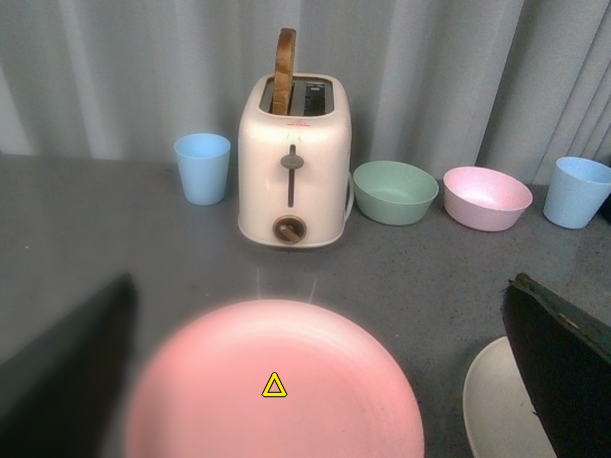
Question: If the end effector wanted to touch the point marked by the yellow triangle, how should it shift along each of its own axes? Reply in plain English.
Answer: Along the gripper's own axes, the point marked by the yellow triangle is offset from the fingertips by 13 millimeters left, 278 millimeters down and 185 millimeters forward.

